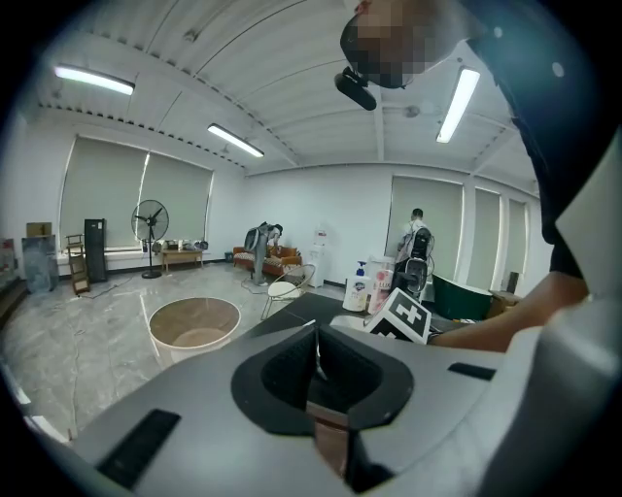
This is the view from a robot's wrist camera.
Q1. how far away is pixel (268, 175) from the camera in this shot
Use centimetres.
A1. 367.5 centimetres

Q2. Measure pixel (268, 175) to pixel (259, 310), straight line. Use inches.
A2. 136.0 inches

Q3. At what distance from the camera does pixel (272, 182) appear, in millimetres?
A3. 3628 millimetres

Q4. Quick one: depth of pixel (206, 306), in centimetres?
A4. 100.5 centimetres

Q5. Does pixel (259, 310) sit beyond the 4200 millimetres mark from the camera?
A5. no

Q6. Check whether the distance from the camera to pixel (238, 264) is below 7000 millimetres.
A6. yes

